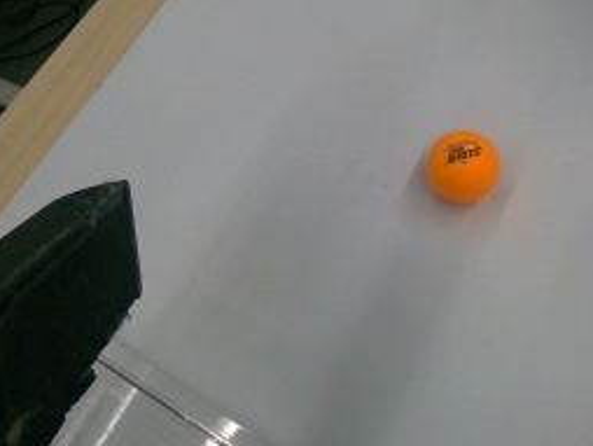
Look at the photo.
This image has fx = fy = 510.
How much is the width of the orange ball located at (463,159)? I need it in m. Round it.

0.04

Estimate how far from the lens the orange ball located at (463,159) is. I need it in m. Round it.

0.27

